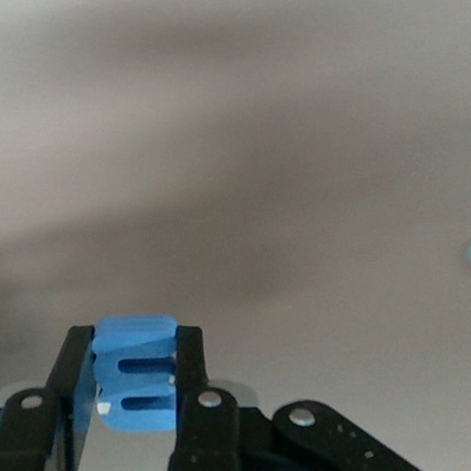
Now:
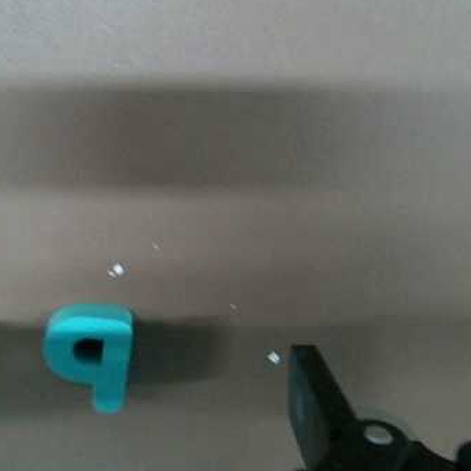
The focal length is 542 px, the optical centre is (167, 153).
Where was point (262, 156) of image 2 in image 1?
out of view
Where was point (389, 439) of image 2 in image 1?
on the gripper
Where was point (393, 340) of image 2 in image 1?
out of view
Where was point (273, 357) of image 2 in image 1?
out of view
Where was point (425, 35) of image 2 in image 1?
out of view
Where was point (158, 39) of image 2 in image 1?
out of view
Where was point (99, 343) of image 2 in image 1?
out of view
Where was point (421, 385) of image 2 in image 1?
out of view
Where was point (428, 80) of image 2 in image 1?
out of view
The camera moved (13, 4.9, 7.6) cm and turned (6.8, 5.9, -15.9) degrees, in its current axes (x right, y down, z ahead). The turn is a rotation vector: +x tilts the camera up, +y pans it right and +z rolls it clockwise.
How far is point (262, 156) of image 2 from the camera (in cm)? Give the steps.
In image 1: out of view, so can't triangulate
Estimated depth ≈ 16.0 cm
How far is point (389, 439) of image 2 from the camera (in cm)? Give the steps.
In image 1: it moves with the camera, so can't triangulate
Estimated depth ≈ 10.2 cm
